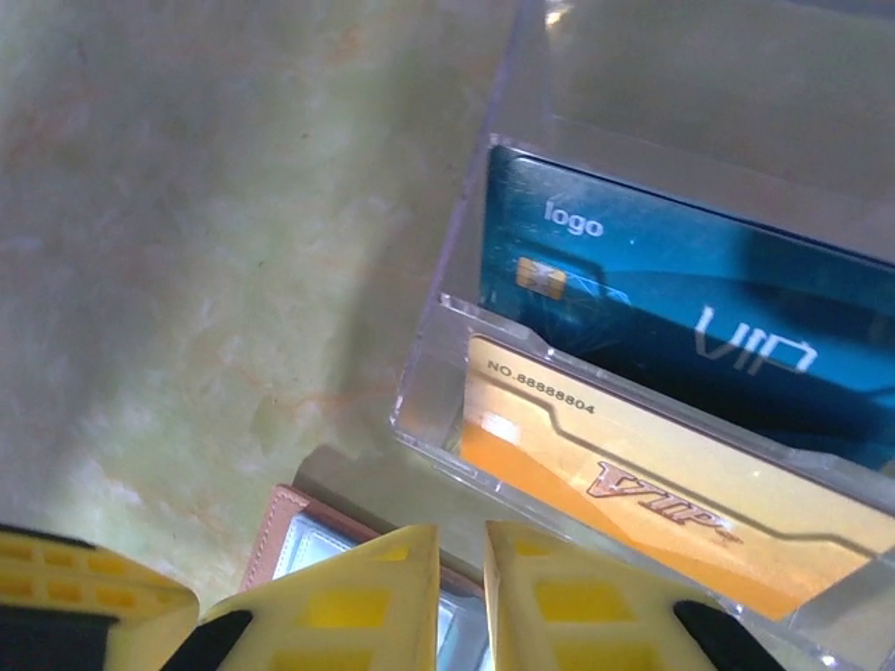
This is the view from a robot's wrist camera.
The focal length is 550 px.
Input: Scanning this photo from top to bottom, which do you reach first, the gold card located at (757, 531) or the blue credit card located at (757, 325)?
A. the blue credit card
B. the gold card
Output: A
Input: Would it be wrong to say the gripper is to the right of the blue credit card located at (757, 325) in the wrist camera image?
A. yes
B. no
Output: A
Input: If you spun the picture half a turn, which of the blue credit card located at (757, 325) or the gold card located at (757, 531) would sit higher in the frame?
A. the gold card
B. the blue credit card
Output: A
